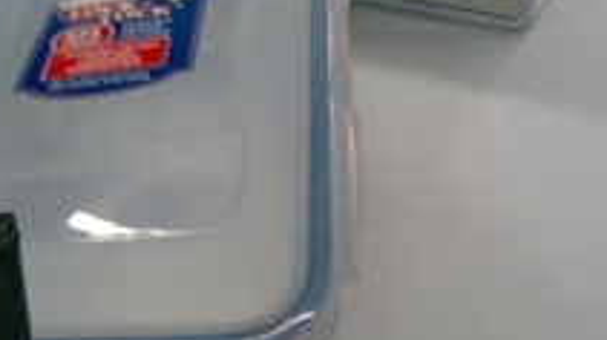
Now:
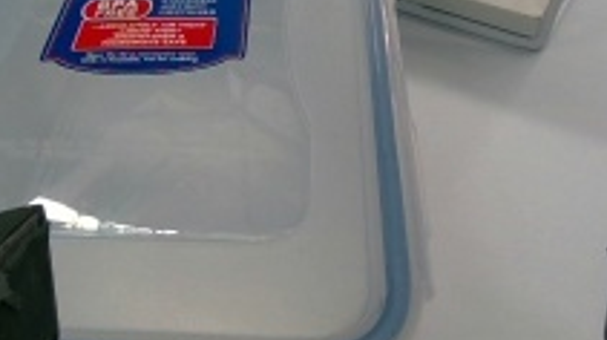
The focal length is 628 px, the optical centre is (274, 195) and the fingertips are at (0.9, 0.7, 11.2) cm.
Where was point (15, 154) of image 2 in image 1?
out of view
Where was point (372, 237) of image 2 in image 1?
[300, 224]
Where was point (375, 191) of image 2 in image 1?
[306, 181]
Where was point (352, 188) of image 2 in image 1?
[285, 181]
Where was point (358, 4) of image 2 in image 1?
[305, 9]
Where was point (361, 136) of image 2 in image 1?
[296, 132]
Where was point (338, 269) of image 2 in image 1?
[267, 256]
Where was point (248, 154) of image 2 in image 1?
[193, 158]
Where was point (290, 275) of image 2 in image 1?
[224, 265]
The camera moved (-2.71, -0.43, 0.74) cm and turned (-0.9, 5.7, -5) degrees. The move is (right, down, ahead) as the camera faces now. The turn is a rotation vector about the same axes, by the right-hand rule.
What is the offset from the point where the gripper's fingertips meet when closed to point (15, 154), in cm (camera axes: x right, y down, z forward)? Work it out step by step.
Same point in image 1: out of view, so can't triangulate
Depth ≈ 13.8 cm
Right of the camera = (x − centre x) × depth ÷ focal length = (15 − 274) × 13.8 ÷ 628 = -5.7 cm
Down from the camera = (y − centre y) × depth ÷ focal length = (154 − 195) × 13.8 ÷ 628 = -0.9 cm
From the fingertips = (right, down, depth) − fingertips = (-5.7, -0.9, 13.8) − (0.9, 0.7, 11.2) = (-6.6, -1.6, 2.6) cm
Between the fingers? no
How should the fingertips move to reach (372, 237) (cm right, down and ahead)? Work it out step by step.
Same point in image 1: (300, 224)
Lens distortion: small
Without the rotation = (300, 224) rotated by (0.9, -5.7, 5) degrees = (235, 214)
Disparity in x = 235 − 372 = -137 px
Pixels from centre = 235 − 274 = -39 px
Depth = (focal length × move right − pixels from centre × move ahead) ÷ disparity = (628 × (-2.71) − (-39) × 0.74) ÷ (-137) = (-1701.88 − (-28.86)) ÷ (-137) = -1673.02 ÷ (-137) = 12.2 cm
Right of the camera = (x − centre x) × depth ÷ focal length = (372 − 274) × 12.2 ÷ 628 = 1.9 cm
Down from the camera = (y − centre y) × depth ÷ focal length = (237 − 195) × 12.2 ÷ 628 = 0.8 cm
From the fingertips = (right, down, depth) − fingertips = (1.9, 0.8, 12.2) − (0.9, 0.7, 11.2) = (1.0, 0.1, 1.0) cm
Between the fingers? maybe
